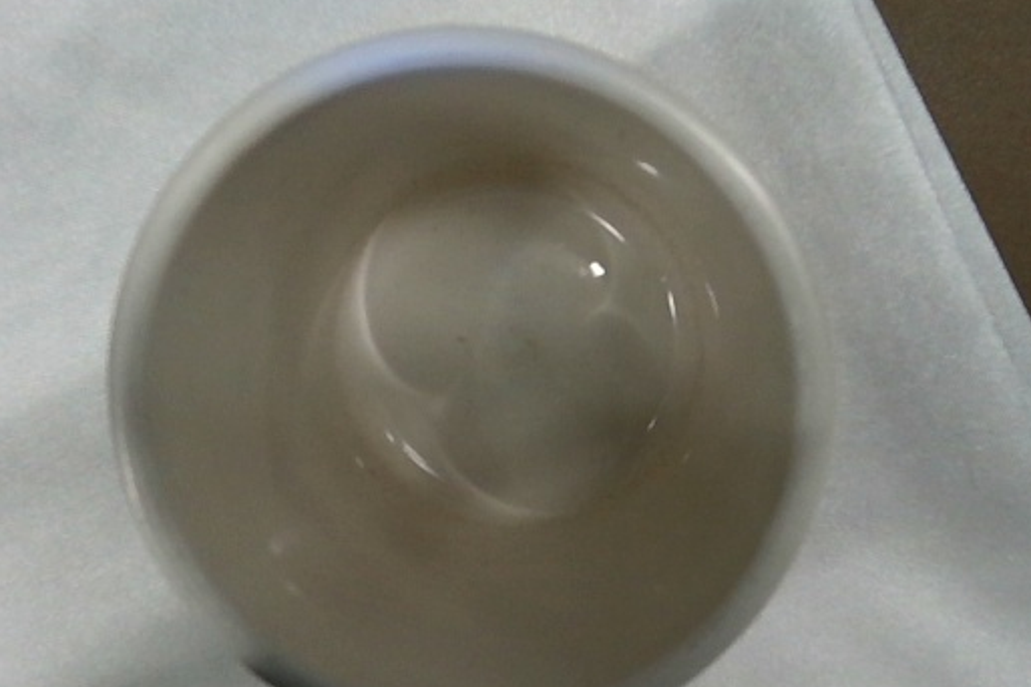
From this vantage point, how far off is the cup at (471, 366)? The range from the camera to the cup at (471, 366) is 6.9 in.
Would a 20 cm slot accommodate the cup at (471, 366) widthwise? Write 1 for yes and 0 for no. 1
